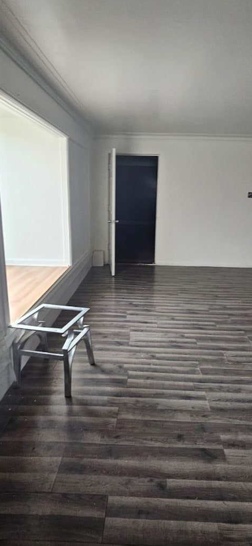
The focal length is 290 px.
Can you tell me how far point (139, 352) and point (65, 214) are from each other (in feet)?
6.87

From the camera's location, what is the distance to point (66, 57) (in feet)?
6.92

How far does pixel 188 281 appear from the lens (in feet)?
15.2

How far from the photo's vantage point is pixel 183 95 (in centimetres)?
284

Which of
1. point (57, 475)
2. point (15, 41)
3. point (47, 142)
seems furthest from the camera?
point (47, 142)

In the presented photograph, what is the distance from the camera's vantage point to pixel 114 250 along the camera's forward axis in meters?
4.78

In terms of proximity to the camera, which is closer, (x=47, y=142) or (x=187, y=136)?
(x=47, y=142)

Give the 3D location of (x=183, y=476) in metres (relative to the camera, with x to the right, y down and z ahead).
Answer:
(0.30, 1.03, 1.55)

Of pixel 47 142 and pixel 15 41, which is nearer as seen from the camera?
pixel 15 41

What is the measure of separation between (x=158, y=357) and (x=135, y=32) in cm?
244

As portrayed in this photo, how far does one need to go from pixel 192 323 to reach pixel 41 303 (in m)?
1.62

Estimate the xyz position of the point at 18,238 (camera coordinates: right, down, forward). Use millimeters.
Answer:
(-1501, -516, 4090)

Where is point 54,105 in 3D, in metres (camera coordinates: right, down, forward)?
(-0.77, -1.83, 2.99)

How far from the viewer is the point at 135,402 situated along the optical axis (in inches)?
80.4

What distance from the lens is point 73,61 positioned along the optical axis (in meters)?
2.16

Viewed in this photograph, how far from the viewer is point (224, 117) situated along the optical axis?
144 inches

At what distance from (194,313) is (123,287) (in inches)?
50.3

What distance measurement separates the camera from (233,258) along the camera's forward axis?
17.9 ft

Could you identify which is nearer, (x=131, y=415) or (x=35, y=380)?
(x=131, y=415)

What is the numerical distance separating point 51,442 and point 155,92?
10.2ft

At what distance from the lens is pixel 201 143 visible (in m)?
4.90

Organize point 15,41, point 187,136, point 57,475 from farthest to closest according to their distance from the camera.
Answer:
point 187,136
point 15,41
point 57,475

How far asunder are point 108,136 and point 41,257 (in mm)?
2602
